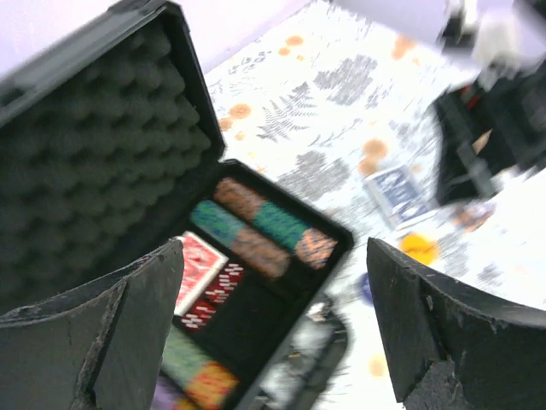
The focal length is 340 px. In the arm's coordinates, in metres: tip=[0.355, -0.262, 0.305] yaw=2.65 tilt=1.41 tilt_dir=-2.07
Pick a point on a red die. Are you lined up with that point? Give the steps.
Red die: pixel (196, 318)
Spot straight below the gripper: (276, 342)
Gap right in the picture ~ -0.095 m
Gap up in the picture ~ 0.031 m
Picture right, in the arm's axes = (cos(yaw), sin(yaw)) = (cos(2.65), sin(2.65)) = (-0.882, 0.472)
Picture up, in the arm's axes = (-sin(yaw), cos(yaw)) = (-0.472, -0.882)
Move = gap right * picture right + gap up * picture up = -0.095 * (-0.882, 0.472) + 0.031 * (-0.472, -0.882) = (0.069, -0.072) m
Target = tip + move = (0.355, -0.262) + (0.069, -0.072) = (0.424, -0.334) m
Length of the move = sqrt(0.069**2 + (-0.072)**2) = 0.100 m
Lined up (within 0.02 m)? 0.100 >= 0.02, so no
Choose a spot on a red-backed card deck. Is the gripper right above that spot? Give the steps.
Red-backed card deck: pixel (203, 260)
Spot straight below the gripper: (276, 342)
Gap right in the picture ~ -0.093 m
Gap up in the picture ~ 0.101 m
Picture right, in the arm's axes = (cos(yaw), sin(yaw)) = (cos(2.65), sin(2.65)) = (-0.882, 0.472)
Picture up, in the arm's axes = (-sin(yaw), cos(yaw)) = (-0.472, -0.882)
Move = gap right * picture right + gap up * picture up = -0.093 * (-0.882, 0.472) + 0.101 * (-0.472, -0.882) = (0.034, -0.133) m
Target = tip + move = (0.355, -0.262) + (0.034, -0.133) = (0.389, -0.395) m
Length of the move = sqrt(0.034**2 + (-0.133)**2) = 0.137 m
Lined up (within 0.02 m)? 0.137 >= 0.02, so no
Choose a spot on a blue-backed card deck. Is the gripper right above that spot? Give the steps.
Blue-backed card deck: pixel (393, 188)
Spot straight below the gripper: (276, 342)
Gap right in the picture ~ 0.170 m
Gap up in the picture ~ 0.209 m
Picture right, in the arm's axes = (cos(yaw), sin(yaw)) = (cos(2.65), sin(2.65)) = (-0.882, 0.472)
Picture up, in the arm's axes = (-sin(yaw), cos(yaw)) = (-0.472, -0.882)
Move = gap right * picture right + gap up * picture up = 0.170 * (-0.882, 0.472) + 0.209 * (-0.472, -0.882) = (-0.249, -0.104) m
Target = tip + move = (0.355, -0.262) + (-0.249, -0.104) = (0.106, -0.366) m
Length of the move = sqrt((-0.249)**2 + (-0.104)**2) = 0.270 m
Lined up (within 0.02 m)? 0.270 >= 0.02, so no
